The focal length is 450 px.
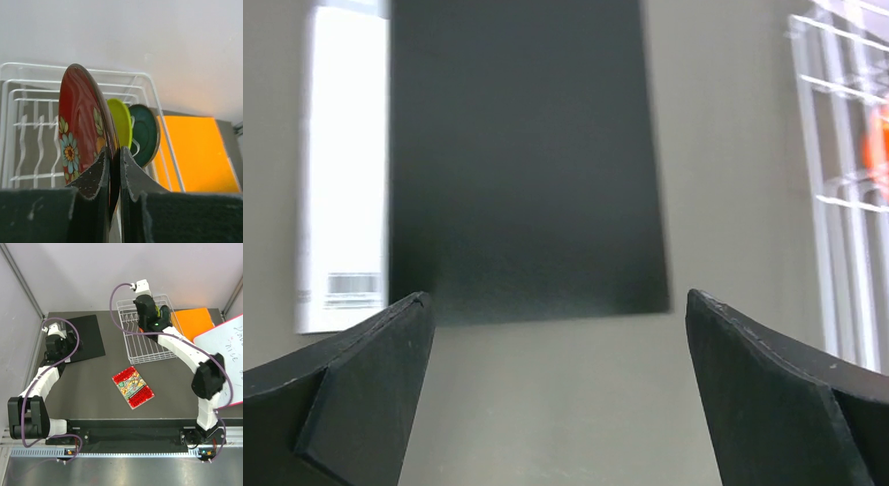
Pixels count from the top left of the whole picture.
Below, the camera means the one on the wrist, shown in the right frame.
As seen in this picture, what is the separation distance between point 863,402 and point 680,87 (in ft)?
1.13

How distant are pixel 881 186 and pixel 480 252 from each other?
0.40 m

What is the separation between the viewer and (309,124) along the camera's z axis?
24.8 centimetres

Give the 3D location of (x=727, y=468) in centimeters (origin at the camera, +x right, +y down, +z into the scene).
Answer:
(4.1, 5.6, 11.3)

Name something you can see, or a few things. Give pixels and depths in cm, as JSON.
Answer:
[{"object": "black mat", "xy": [526, 140], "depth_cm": 30.2}]

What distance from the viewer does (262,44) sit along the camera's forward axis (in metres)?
0.26

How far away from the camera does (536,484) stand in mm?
269

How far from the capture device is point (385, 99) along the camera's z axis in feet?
0.87

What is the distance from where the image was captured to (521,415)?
27.4 cm

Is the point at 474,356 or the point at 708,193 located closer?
the point at 474,356

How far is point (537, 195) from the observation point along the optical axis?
29.8cm

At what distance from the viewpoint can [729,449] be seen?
0.11 m

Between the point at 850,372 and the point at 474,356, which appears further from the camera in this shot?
the point at 474,356

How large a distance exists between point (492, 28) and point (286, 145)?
15.2 cm

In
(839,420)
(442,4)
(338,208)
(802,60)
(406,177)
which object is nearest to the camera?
(839,420)

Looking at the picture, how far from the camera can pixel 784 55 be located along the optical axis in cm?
42.5

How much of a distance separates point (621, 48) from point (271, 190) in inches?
10.31

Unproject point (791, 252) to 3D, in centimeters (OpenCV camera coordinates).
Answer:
(19.1, 0.8, 38.3)
